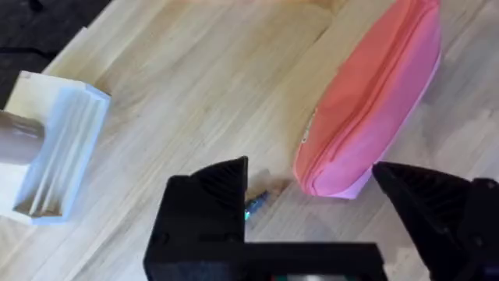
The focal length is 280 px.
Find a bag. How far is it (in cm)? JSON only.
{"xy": [374, 101], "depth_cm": 24.7}
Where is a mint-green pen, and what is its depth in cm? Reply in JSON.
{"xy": [256, 204], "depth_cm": 32.7}
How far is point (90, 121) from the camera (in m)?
0.40
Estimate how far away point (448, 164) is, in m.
0.30
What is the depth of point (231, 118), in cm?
36.7
